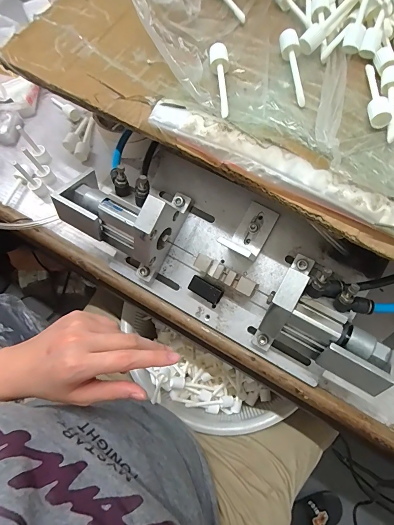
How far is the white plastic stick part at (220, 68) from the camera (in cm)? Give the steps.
Edges: (216, 42), (225, 118)
Actual size ~ 7.3 cm
Size in the image = sqrt((225 - 216)**2 + (118 - 42)**2) = 77 px
Focal length ~ 320 px
Distance = focal length * actual size / size in the image = 320 * 7.3 / 77 = 30.3 cm
